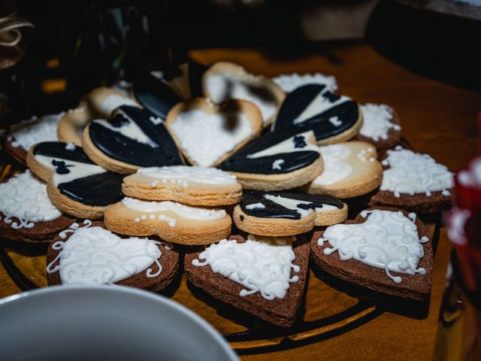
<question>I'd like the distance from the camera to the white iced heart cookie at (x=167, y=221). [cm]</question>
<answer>37.7</answer>
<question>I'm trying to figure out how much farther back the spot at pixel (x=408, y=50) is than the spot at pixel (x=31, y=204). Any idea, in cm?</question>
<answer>10.5</answer>
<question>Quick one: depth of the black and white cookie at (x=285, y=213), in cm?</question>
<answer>37.8</answer>
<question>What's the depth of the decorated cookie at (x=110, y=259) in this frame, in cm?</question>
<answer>36.5</answer>
